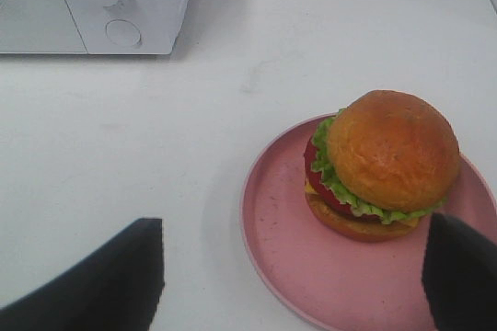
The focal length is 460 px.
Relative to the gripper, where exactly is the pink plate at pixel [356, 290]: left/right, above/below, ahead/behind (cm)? right 5.1 cm, down 16.8 cm, forward 18.4 cm
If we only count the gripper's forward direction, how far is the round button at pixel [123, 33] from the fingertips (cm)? 40.0 cm
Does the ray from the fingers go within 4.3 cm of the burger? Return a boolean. false
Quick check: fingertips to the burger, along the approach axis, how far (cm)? 19.2 cm
